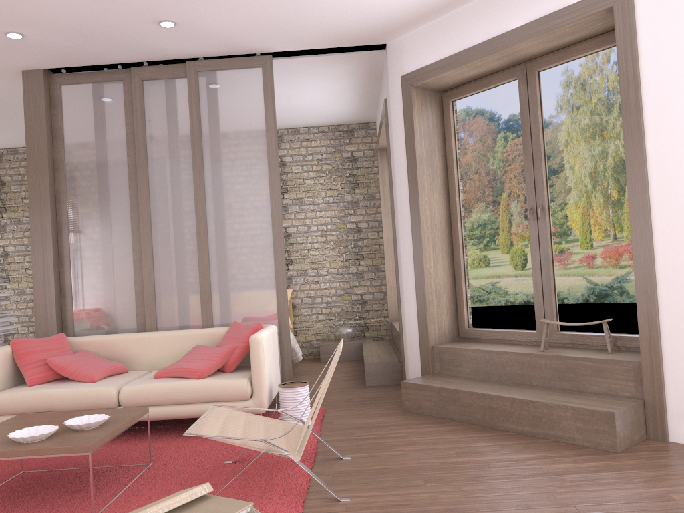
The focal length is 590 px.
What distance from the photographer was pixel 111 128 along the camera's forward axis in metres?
5.61

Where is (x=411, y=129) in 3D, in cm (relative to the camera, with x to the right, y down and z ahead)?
(61, -111, 521)

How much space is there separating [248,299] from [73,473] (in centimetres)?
215

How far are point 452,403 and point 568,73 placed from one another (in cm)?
265

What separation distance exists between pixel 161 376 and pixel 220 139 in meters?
2.22

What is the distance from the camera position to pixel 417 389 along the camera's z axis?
15.6 ft

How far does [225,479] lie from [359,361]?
436cm

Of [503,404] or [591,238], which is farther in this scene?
[591,238]

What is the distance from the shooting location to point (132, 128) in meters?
5.59

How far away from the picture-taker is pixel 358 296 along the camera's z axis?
8251 mm

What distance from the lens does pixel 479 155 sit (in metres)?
5.14

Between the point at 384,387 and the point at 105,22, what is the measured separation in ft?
13.3

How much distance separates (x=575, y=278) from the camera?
14.7ft

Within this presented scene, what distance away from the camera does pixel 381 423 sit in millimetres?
4530

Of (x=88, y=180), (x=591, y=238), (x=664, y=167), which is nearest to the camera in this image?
(x=664, y=167)

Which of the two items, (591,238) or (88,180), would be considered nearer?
(591,238)

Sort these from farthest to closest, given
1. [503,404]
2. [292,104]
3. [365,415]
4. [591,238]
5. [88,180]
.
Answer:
[292,104]
[88,180]
[365,415]
[591,238]
[503,404]

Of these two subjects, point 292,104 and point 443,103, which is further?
point 292,104

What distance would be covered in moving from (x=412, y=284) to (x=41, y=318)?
341 centimetres

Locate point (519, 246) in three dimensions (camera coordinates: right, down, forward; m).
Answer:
(1.45, -0.08, 4.86)

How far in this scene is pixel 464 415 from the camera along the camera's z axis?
438cm

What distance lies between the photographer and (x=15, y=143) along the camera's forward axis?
8.17 metres

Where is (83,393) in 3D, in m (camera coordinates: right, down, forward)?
(-1.92, 1.01, 4.39)
